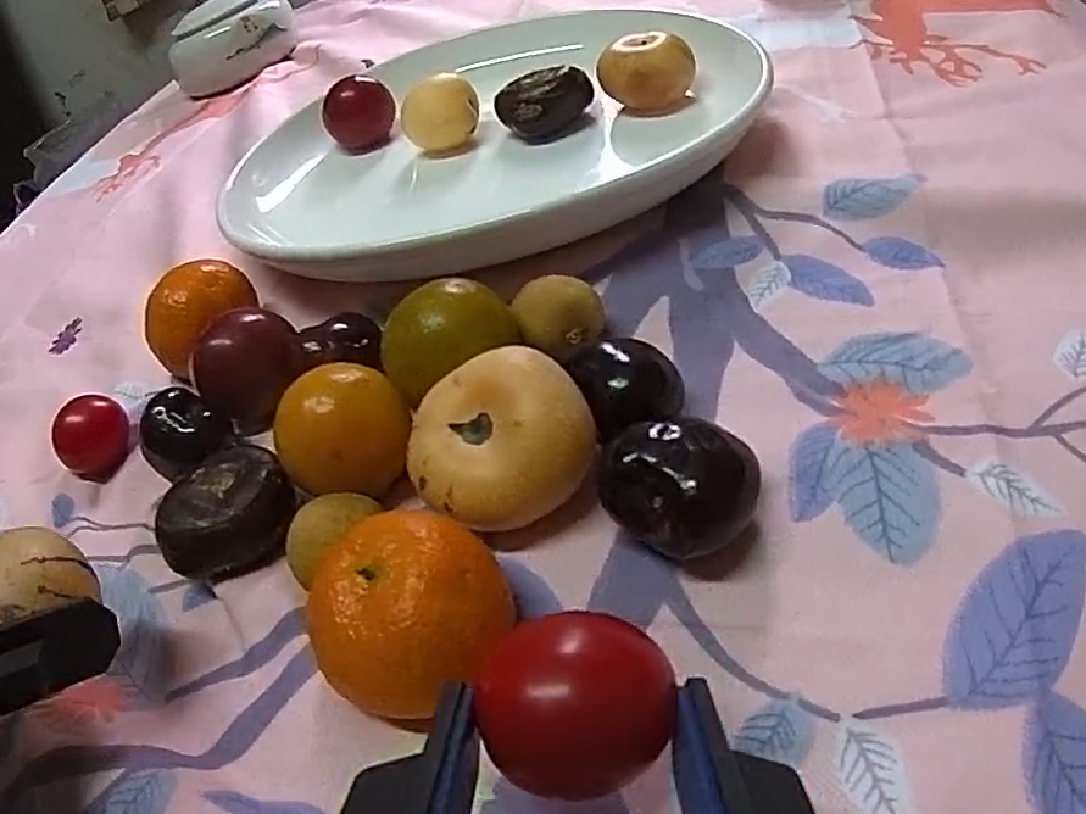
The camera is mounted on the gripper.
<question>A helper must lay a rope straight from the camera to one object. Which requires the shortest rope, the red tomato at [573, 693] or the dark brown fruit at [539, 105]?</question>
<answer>the red tomato</answer>
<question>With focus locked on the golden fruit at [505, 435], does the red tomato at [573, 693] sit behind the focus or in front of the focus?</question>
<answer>in front of the focus</answer>
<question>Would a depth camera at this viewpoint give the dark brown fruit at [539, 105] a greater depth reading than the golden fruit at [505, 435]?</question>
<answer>yes</answer>
